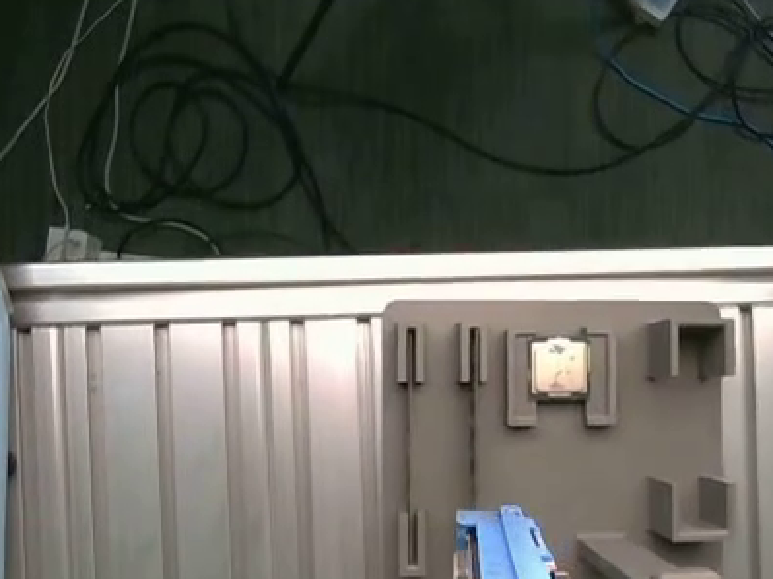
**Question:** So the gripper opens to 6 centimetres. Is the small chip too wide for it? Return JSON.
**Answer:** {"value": false}

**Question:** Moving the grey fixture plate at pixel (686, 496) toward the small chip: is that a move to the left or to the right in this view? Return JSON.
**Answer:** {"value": "left"}

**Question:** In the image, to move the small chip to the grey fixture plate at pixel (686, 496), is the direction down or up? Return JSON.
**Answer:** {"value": "down"}

